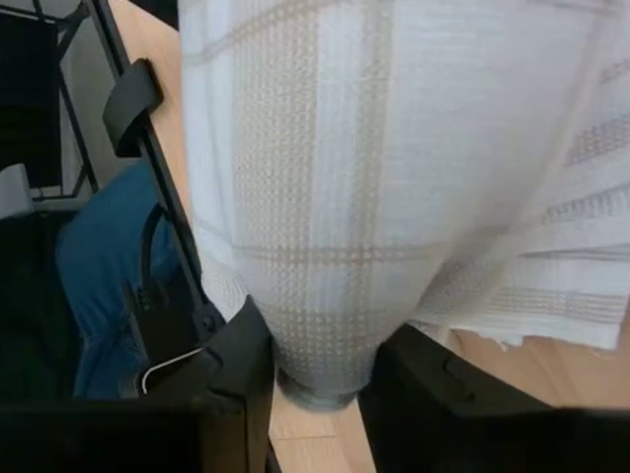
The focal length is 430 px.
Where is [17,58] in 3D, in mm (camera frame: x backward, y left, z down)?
(-1926, 1437, -861)

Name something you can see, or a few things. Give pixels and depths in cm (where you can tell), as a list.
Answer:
- blue trouser leg (110, 264)
- black frame rail (167, 192): 22.2 cm

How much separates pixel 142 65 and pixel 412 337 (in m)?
0.198

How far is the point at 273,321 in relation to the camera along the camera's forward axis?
82mm

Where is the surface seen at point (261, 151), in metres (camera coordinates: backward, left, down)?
(-0.072, 0.009, -0.014)

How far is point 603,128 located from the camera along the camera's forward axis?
107 mm

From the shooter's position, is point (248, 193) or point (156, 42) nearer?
point (248, 193)

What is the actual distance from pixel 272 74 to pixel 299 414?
16.1 centimetres

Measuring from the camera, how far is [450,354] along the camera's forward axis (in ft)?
0.250

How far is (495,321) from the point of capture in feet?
0.427

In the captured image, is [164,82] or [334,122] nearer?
[334,122]

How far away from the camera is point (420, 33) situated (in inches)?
2.59

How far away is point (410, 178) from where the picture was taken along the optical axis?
0.073m

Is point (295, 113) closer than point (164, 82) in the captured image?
Yes

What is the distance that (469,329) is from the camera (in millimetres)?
135

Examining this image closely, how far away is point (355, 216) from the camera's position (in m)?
0.073

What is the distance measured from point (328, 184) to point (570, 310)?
87 millimetres
